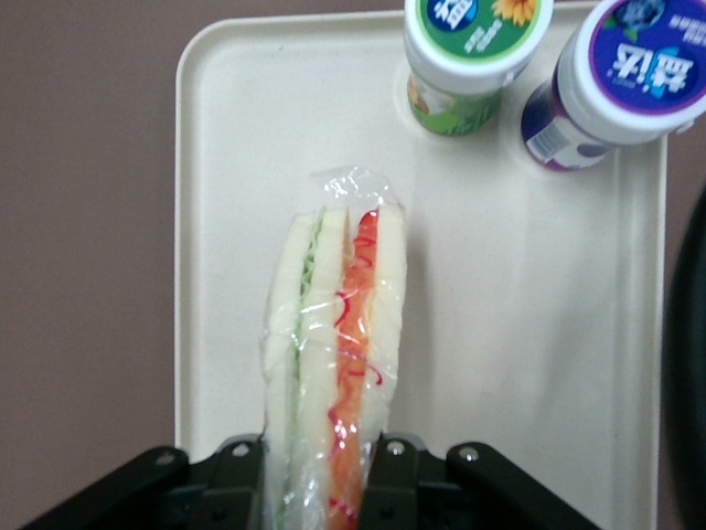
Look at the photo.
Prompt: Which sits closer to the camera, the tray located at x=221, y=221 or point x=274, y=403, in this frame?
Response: It looks like point x=274, y=403 is nearer.

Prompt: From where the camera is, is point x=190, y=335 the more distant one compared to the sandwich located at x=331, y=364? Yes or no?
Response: yes

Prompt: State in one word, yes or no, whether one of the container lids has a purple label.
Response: Yes

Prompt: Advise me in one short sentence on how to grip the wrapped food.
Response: Grip it gently by its sides so the soft bread isn't crushed and the filling stays in place.

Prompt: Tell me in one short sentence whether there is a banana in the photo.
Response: No, there is no banana in view.

